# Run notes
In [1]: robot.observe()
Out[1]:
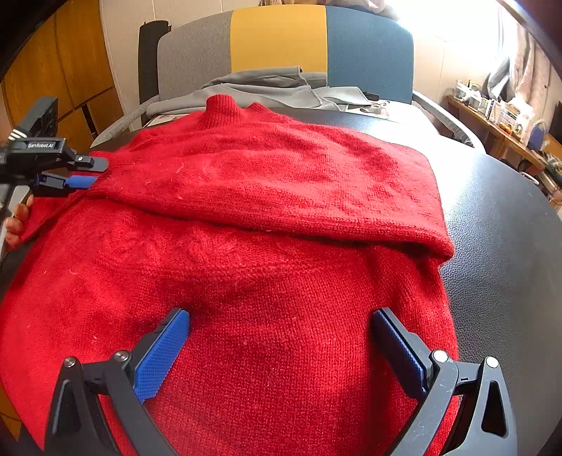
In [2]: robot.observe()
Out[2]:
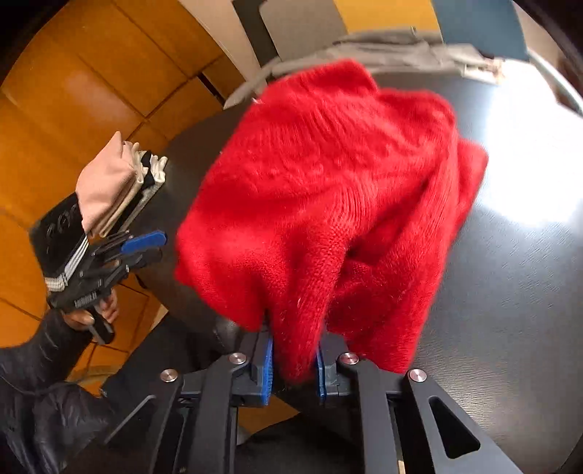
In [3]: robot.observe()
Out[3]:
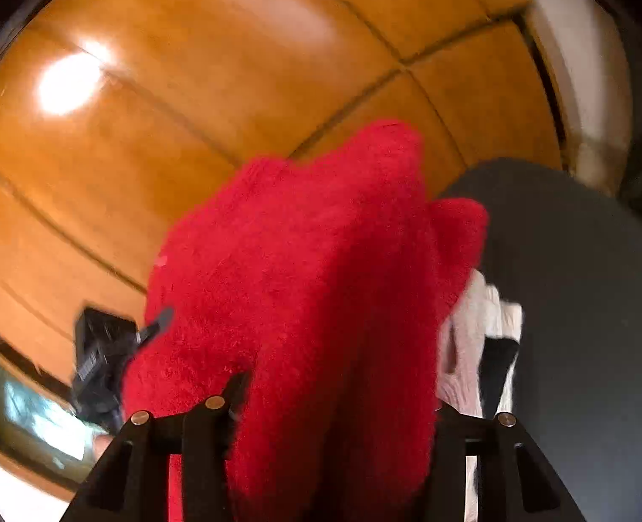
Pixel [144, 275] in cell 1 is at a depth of 11.5 centimetres.
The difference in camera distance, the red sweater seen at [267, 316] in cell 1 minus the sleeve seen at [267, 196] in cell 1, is -3.0 centimetres.
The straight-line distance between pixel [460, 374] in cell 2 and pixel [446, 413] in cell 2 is 9.6 centimetres.
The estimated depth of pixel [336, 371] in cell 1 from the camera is 8.4 centimetres.
